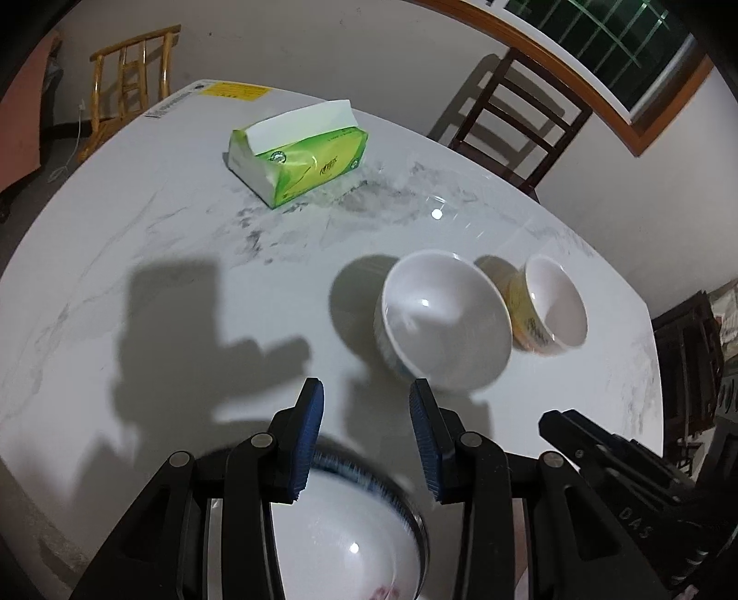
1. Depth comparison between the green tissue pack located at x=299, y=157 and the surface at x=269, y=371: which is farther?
The green tissue pack located at x=299, y=157
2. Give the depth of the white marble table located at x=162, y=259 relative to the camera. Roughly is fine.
21 centimeters
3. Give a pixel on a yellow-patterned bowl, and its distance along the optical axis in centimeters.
x=548, y=304, 31 centimeters
